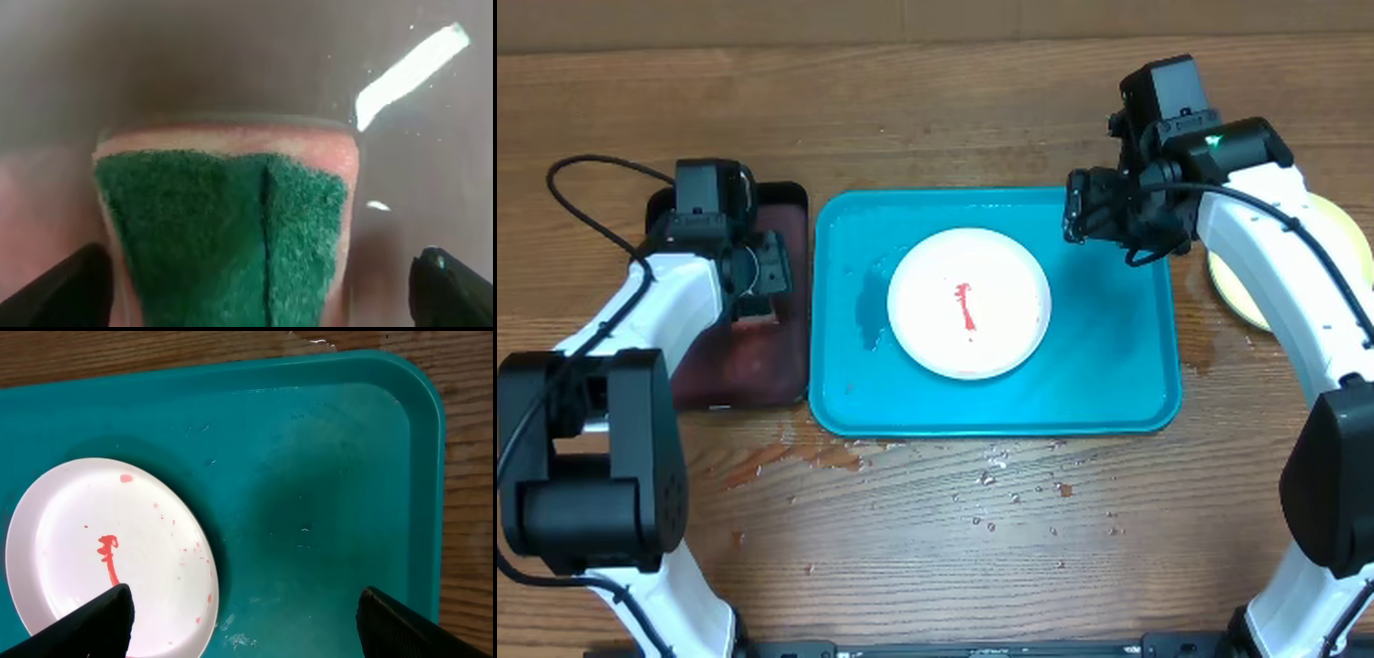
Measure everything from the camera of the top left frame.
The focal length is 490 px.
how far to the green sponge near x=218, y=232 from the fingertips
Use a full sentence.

Measured from the fingertips, the green sponge near x=218, y=232 is 2.4 centimeters away.

